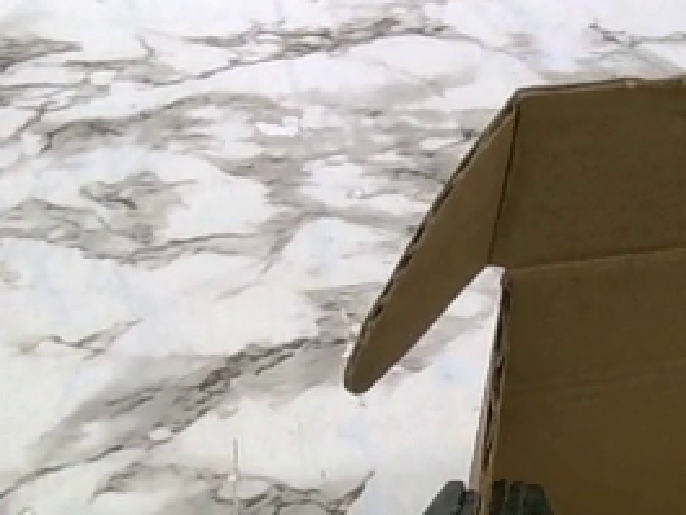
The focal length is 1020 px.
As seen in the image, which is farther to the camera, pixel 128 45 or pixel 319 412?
pixel 128 45

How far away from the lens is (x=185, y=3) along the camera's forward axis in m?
0.443

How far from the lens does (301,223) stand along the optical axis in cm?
35.4

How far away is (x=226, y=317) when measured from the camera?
0.326 meters

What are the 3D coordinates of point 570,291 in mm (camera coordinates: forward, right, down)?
(143, 32, 5)

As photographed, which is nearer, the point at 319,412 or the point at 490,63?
the point at 319,412

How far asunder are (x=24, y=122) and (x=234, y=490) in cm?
17.5

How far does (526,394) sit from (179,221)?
0.703ft

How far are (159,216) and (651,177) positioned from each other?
25.0cm

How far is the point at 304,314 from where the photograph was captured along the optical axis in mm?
326

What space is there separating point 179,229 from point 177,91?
0.073m

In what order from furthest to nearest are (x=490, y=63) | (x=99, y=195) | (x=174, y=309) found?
1. (x=490, y=63)
2. (x=99, y=195)
3. (x=174, y=309)

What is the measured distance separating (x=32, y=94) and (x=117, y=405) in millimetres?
148

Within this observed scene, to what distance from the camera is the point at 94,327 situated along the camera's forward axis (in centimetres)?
32.5

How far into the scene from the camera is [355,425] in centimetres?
29.6

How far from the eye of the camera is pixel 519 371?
0.156 metres

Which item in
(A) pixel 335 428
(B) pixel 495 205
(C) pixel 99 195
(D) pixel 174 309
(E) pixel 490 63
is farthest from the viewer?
(E) pixel 490 63

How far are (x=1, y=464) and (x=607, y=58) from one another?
274 millimetres

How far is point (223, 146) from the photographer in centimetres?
38.2

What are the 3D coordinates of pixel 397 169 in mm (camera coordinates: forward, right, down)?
(371, 20, -31)

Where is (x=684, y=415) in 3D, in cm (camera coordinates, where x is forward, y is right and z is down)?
(16.8, 5.9, 2.7)

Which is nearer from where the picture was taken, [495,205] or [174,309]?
[495,205]

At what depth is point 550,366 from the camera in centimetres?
15.6
